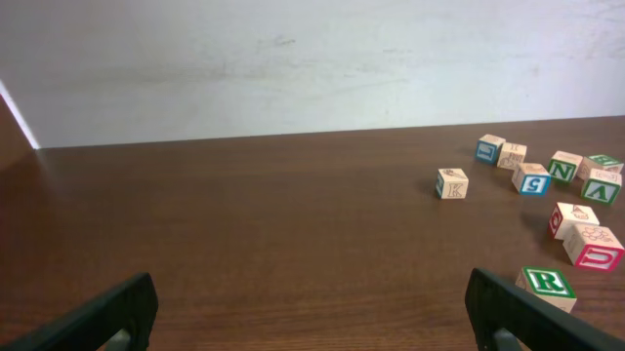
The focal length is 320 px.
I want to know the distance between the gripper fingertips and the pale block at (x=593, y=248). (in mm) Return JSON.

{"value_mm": 328}

